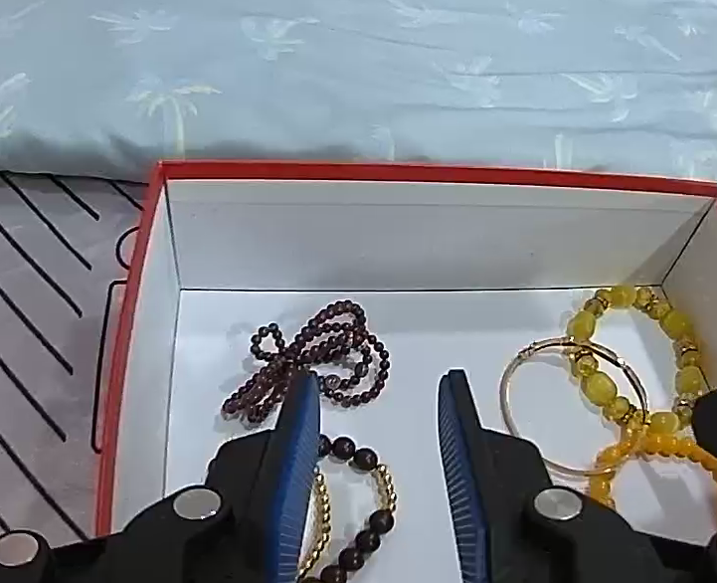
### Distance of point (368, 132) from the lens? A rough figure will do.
Roughly 256mm.

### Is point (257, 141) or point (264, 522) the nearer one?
Point (264, 522).

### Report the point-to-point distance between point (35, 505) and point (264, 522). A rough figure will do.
Roughly 134mm.

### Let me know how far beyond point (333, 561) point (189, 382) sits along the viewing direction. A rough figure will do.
Roughly 34mm.

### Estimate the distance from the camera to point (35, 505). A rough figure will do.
Roughly 171mm.

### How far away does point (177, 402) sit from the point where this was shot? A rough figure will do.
Roughly 205mm.

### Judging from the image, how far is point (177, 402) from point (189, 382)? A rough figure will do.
Roughly 9mm.

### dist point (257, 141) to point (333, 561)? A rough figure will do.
Roughly 164mm.

